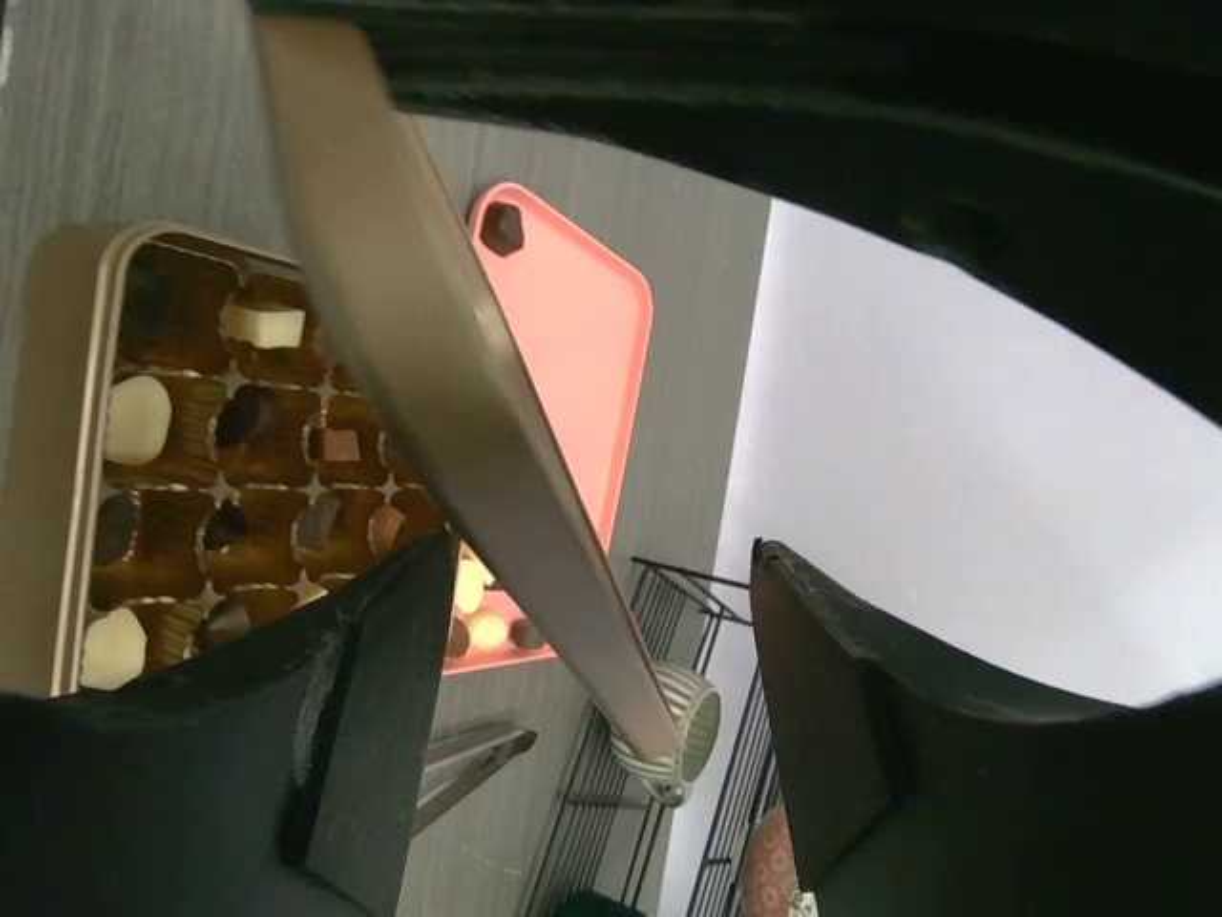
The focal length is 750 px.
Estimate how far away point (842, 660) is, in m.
0.08
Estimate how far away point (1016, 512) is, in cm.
73.5
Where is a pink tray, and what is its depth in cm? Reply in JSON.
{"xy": [575, 300], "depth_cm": 54.3}
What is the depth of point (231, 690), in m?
0.07
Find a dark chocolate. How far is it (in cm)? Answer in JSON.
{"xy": [249, 415], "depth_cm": 31.0}
